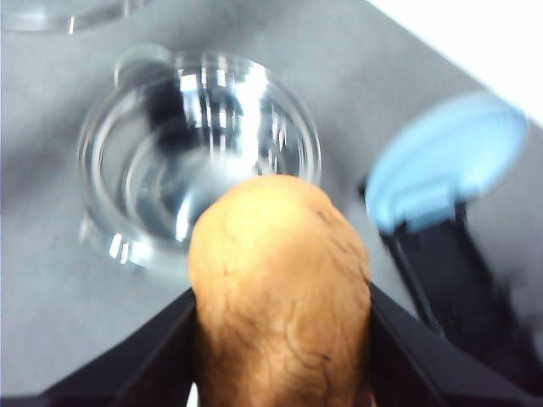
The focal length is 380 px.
Query: How far is the spot at pixel (x=471, y=337) beyond the spot at pixel (x=116, y=346) as seen from the camera?
Result: approximately 38cm
Query: Camera-to-spot at pixel (x=383, y=111) range?
Result: approximately 58cm
Query: From the camera's point of view, how much farther is the spot at pixel (x=131, y=36) than the spot at pixel (x=317, y=242)?
Result: approximately 48cm
Query: Range to the spot at pixel (x=277, y=289)?
Result: approximately 9cm
Query: Work out how far the spot at pixel (x=116, y=346) is from the spot at pixel (x=277, y=289).
Result: approximately 4cm
Query: Find the distance between the spot at pixel (x=119, y=297) and the camera.
Result: approximately 45cm
Query: need distance the spot at pixel (x=119, y=297) to the spot at pixel (x=131, y=36)
Result: approximately 38cm
